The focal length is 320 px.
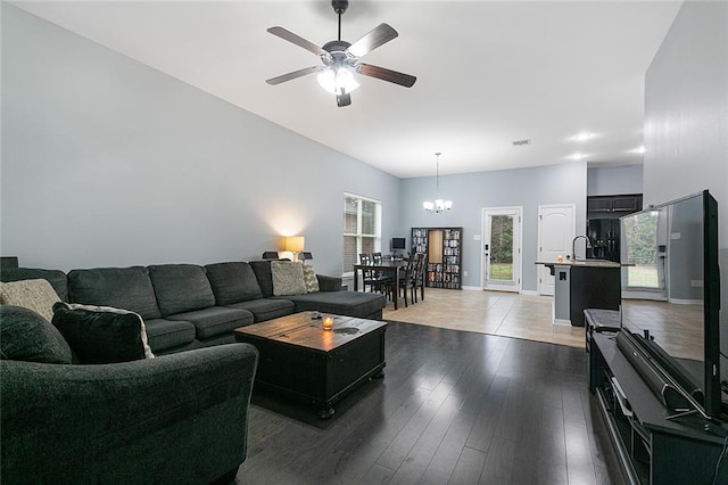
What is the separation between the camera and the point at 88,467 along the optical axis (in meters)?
1.06

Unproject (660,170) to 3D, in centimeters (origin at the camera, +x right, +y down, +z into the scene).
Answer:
(255, -62, 279)

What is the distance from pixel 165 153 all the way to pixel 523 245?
7.48 meters

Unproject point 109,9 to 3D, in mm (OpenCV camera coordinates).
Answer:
(-2023, -1851, 2580)

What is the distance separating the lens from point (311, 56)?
3.16 m

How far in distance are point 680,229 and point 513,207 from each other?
269 inches

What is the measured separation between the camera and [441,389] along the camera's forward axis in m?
2.63

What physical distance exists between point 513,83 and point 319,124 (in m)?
2.78

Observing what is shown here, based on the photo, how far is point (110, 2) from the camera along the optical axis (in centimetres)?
251

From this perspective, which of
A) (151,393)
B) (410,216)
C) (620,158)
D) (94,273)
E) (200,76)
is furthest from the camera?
(410,216)

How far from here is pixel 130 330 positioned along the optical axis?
133 cm

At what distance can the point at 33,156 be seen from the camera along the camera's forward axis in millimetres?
2658

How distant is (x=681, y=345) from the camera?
143cm

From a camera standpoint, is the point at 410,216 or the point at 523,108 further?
the point at 410,216

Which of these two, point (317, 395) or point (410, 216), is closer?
point (317, 395)

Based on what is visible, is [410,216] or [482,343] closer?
[482,343]

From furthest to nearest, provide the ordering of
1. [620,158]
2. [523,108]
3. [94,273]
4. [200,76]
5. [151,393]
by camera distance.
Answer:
[620,158], [523,108], [200,76], [94,273], [151,393]

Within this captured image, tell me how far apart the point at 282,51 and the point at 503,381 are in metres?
3.61

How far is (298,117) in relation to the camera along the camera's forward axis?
479 cm

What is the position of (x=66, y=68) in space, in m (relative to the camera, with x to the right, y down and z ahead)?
(-2.62, -1.53, 2.86)

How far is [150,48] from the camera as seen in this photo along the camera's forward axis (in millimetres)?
3082

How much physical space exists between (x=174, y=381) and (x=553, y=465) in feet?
6.36

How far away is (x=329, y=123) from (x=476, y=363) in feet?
12.8
